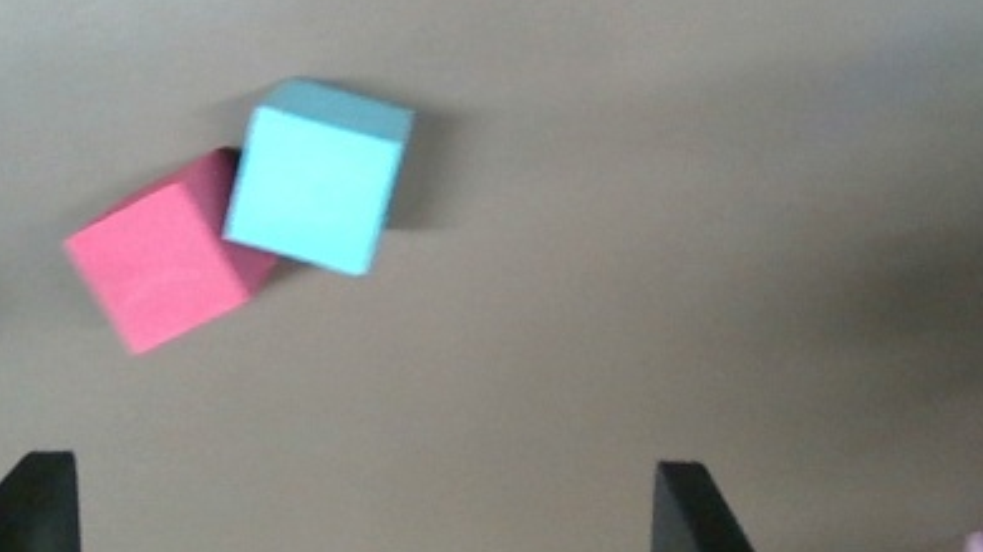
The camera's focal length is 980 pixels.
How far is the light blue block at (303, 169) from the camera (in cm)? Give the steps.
Physical span ≈ 6.4 cm
Endpoints: (240, 152), (392, 195)
Apparent span = √((392 − 240)² + (195 − 152)²) = 158 px
Distance = focal length × physical span / apparent span = 980 × 6.4 / 158 = 39.7 cm
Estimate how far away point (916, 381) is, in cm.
46.1
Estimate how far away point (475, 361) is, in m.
0.477
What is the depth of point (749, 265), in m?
0.454
